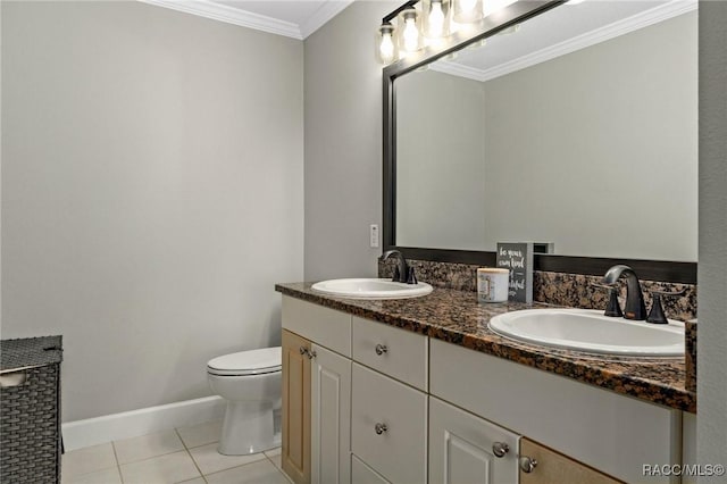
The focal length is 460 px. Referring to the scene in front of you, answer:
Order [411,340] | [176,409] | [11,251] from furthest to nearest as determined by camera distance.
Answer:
[176,409] → [11,251] → [411,340]

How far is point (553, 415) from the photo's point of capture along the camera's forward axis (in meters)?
0.89

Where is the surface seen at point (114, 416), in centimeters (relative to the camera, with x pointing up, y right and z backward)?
(-94, -134, -245)

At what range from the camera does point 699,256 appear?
0.62 metres

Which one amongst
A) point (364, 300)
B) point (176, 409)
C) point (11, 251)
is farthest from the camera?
point (176, 409)

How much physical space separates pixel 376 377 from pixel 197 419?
5.70 ft

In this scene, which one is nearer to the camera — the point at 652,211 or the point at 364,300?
the point at 652,211

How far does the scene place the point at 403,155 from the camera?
219 centimetres

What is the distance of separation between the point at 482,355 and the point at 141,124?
2279mm

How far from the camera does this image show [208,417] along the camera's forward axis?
2705 mm

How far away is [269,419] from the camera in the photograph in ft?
7.77

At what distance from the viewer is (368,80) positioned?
2404 millimetres

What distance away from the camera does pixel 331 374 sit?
165cm

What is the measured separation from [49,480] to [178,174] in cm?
157

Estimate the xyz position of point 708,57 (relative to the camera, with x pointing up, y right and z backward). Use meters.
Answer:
(0.24, 0.45, -0.60)

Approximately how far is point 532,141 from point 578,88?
0.22 meters

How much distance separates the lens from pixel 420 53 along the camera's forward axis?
2.03 m

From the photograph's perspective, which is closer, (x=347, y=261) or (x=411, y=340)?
(x=411, y=340)

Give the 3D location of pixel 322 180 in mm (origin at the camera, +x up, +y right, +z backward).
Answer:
(385, -258, -2836)

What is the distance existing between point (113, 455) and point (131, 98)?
6.11ft

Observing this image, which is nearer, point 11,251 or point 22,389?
point 22,389

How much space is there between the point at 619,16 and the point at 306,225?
2.11 meters

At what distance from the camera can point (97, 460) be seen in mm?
2230
